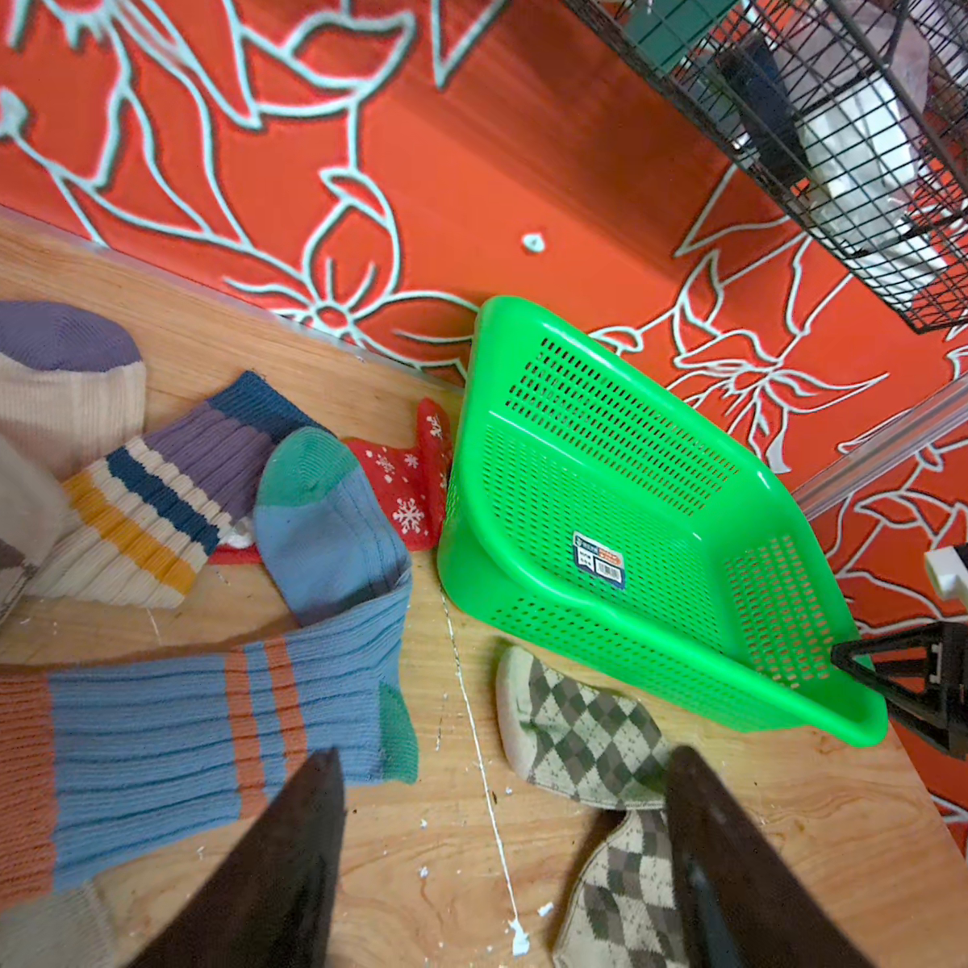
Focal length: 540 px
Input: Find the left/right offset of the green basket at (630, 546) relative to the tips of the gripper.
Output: right: 0.122 m
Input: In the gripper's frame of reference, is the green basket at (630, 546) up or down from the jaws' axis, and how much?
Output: down: 0.194 m
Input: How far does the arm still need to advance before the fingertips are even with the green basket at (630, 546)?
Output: 0.349 m
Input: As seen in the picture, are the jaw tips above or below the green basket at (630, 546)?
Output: below
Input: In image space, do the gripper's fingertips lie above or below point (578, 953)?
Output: above
